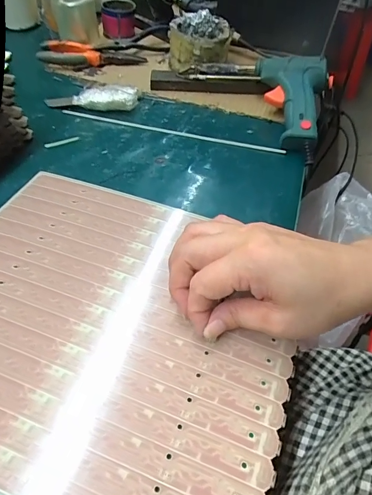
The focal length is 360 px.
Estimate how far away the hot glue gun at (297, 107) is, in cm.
44.1
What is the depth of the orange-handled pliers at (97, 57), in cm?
54.3
